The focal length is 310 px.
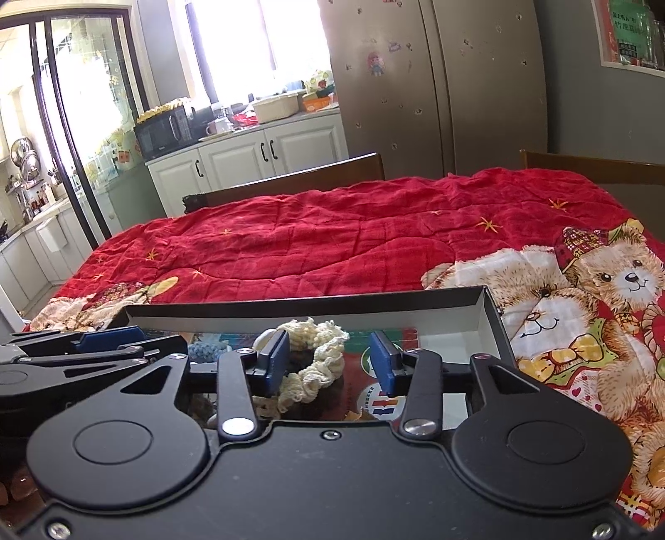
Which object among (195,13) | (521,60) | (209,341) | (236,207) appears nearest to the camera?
(209,341)

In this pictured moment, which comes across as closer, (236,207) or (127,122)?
(236,207)

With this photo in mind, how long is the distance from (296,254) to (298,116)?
4.619 feet

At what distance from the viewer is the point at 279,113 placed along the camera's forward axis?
62.94 inches

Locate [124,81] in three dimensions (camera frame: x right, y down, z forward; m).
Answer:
(-1.498, -1.309, 1.587)

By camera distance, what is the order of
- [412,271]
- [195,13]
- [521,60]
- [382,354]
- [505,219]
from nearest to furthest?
[382,354]
[412,271]
[505,219]
[521,60]
[195,13]

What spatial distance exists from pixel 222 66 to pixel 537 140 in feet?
6.59

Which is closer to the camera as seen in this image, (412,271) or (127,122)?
(412,271)

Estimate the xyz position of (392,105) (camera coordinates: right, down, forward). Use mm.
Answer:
(245, -617, 1102)

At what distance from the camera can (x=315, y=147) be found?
5.218 feet

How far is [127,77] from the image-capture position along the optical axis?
1.60 m

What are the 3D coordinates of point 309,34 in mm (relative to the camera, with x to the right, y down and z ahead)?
(-138, -1461, 1603)

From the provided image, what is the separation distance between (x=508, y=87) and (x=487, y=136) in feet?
0.79

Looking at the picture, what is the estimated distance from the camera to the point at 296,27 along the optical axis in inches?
62.42

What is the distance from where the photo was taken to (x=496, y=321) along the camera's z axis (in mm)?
164

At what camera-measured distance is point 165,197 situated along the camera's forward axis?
188.8 centimetres

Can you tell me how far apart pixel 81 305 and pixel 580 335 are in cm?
58.2

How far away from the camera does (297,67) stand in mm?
1733

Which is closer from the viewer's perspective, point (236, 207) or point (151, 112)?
point (236, 207)

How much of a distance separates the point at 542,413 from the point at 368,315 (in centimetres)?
16.1

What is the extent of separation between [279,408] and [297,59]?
212.0cm

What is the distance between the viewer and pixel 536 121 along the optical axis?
1009 mm

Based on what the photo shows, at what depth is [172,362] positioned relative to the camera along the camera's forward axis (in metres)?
0.08
